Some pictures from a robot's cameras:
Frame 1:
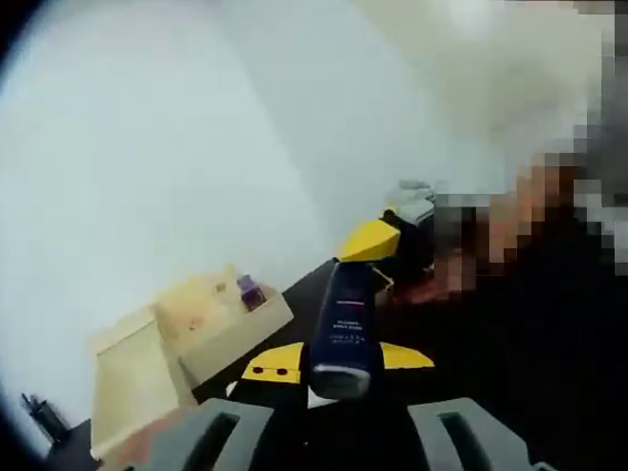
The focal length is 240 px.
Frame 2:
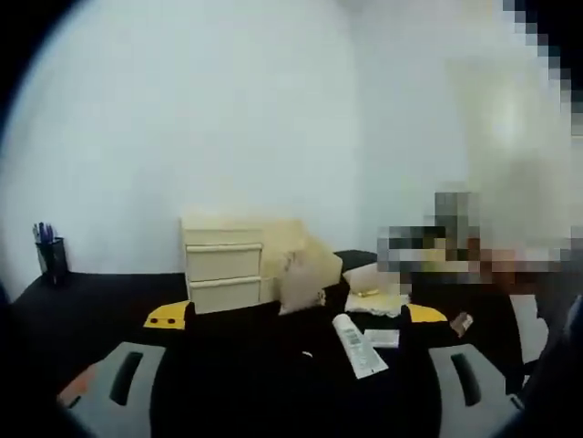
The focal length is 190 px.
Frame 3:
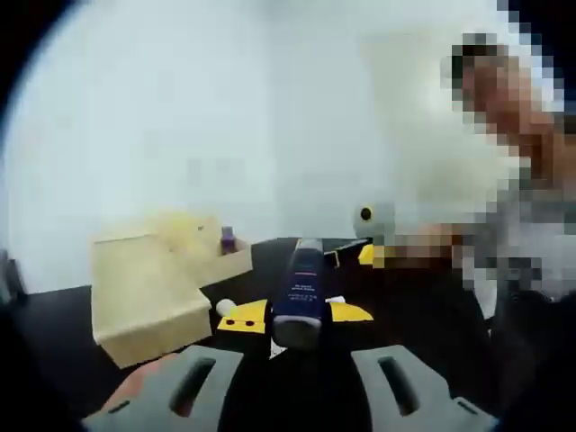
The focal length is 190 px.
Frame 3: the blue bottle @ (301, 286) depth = 10.9 cm.
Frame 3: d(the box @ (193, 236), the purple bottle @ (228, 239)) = 10.1 cm.
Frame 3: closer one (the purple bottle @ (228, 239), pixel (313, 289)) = Pixel (313, 289).
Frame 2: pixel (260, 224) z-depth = 55.4 cm.
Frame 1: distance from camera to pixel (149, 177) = 49.4 cm.
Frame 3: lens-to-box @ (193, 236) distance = 43.9 cm.
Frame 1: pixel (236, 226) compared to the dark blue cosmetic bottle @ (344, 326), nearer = The dark blue cosmetic bottle @ (344, 326).
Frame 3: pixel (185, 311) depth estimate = 14.3 cm.
